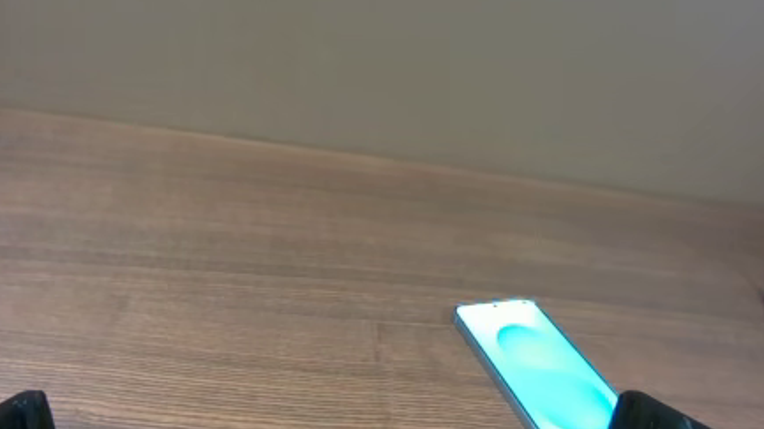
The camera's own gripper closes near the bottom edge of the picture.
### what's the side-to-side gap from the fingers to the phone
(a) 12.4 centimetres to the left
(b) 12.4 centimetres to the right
(b)

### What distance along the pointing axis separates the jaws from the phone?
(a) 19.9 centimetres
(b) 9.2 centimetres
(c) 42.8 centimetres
(a)

